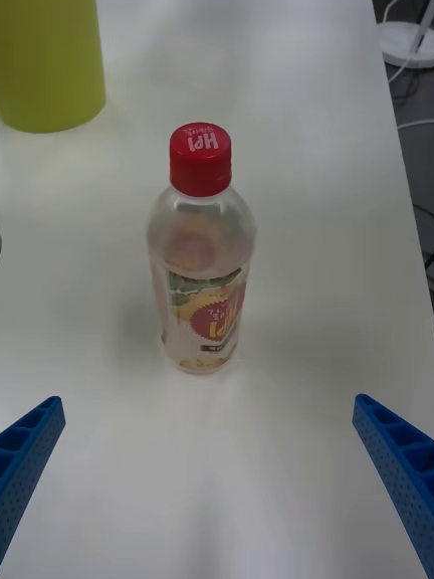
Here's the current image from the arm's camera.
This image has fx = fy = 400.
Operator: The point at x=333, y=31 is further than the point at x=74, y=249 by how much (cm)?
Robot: 31.3 cm
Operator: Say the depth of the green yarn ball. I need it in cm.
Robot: Not in view
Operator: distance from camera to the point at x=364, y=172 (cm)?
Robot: 50.6 cm
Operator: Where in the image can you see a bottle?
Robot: x=203, y=261
